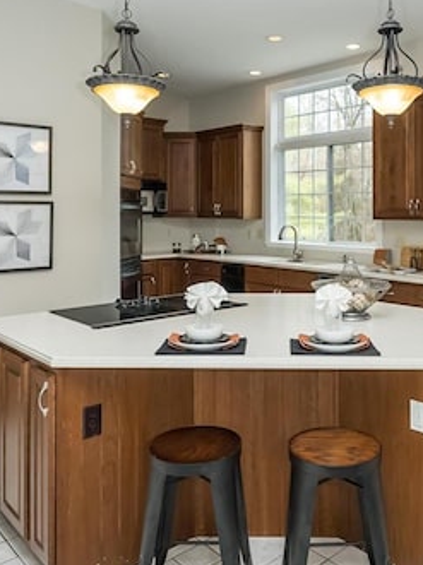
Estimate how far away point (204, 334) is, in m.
1.978
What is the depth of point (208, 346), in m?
1.964
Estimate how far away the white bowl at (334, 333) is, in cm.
195.5
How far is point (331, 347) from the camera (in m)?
1.951
